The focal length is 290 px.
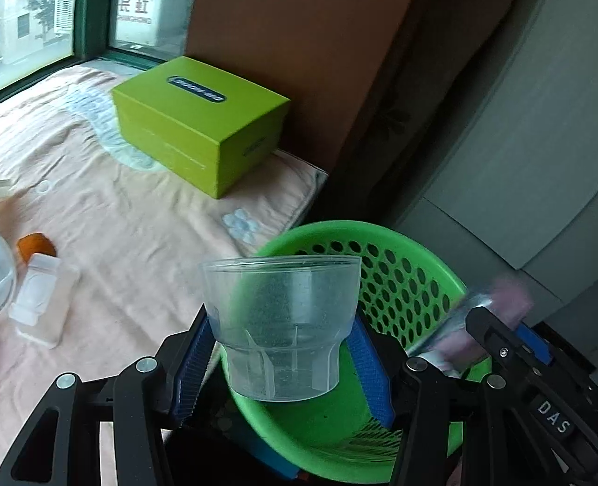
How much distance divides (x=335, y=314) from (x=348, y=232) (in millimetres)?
235

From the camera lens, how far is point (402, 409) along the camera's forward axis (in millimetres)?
63

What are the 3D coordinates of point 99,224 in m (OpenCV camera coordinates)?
(-0.218, -0.019, 0.259)

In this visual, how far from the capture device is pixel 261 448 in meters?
0.338

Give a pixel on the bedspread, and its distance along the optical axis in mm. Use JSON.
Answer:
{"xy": [130, 223], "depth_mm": 273}

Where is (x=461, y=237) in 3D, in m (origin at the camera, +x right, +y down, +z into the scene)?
(0.415, -0.012, 0.649)

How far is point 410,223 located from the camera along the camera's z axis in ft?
2.268

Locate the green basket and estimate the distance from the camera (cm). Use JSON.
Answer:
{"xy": [396, 289], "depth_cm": 35.8}

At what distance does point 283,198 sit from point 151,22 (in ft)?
2.826

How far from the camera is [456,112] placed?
0.529 metres

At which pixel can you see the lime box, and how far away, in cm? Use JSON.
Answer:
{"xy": [205, 121], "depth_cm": 27.6}

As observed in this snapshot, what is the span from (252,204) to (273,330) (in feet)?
0.874

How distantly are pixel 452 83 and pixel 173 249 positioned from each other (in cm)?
64.8

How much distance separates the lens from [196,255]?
0.277 meters

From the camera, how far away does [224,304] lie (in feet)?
0.312

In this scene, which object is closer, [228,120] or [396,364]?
[396,364]

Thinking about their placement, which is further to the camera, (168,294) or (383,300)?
(383,300)

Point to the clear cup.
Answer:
(282, 321)

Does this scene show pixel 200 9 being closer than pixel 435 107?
Yes

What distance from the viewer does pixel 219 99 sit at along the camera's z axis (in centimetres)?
30.4

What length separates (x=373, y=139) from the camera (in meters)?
0.679
